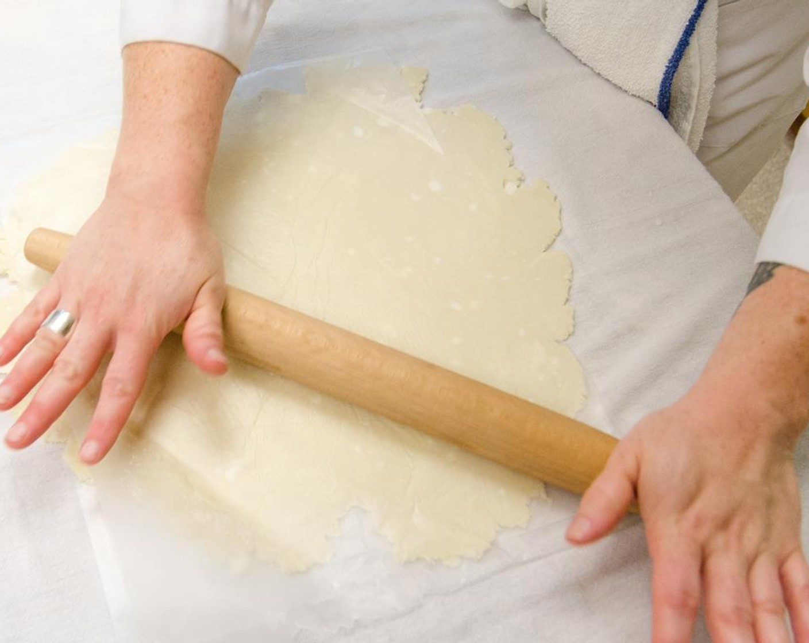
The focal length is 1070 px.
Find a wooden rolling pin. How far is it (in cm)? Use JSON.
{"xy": [397, 386], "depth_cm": 71.1}
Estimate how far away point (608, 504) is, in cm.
66.6
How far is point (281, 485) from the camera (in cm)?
71.6
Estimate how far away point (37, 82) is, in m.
0.910
